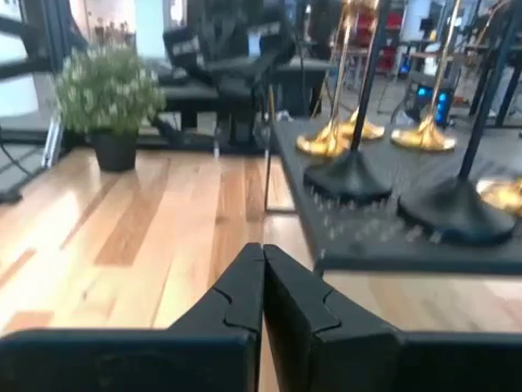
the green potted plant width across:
6 inches.
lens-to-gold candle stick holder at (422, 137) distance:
15 inches.
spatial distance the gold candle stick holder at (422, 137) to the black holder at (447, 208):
8 inches.
